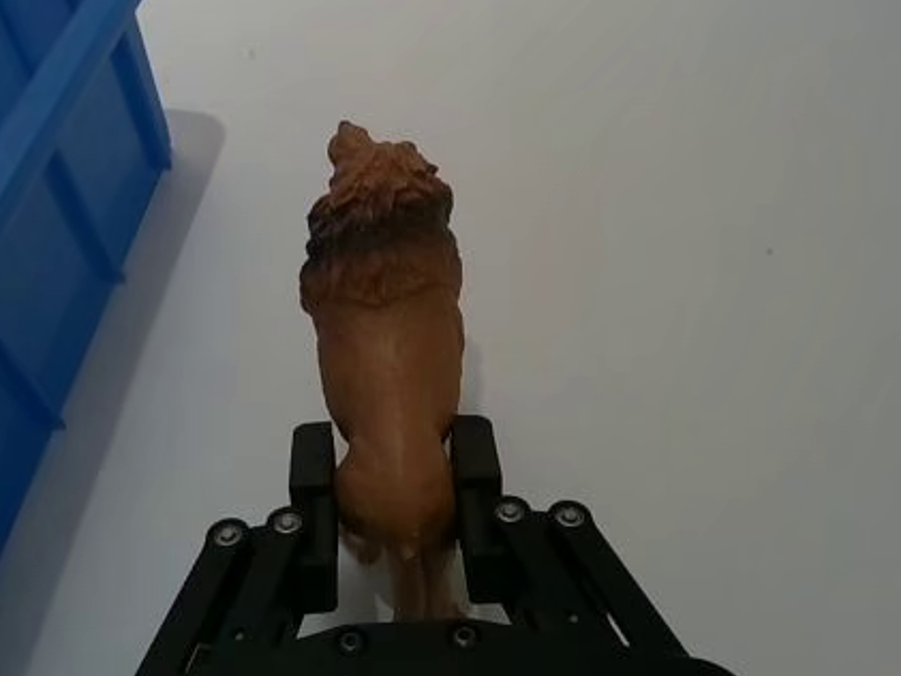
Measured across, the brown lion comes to 1.1 inches.
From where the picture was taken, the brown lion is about 6.5 inches away.
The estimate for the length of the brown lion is 3.2 inches.
